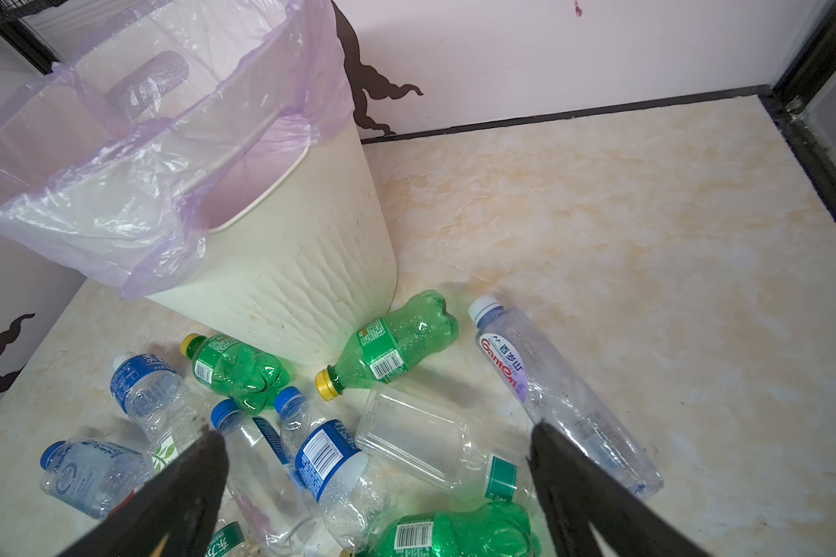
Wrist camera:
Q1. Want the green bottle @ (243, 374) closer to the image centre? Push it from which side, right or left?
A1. Left

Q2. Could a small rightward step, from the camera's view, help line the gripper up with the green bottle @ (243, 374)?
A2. No

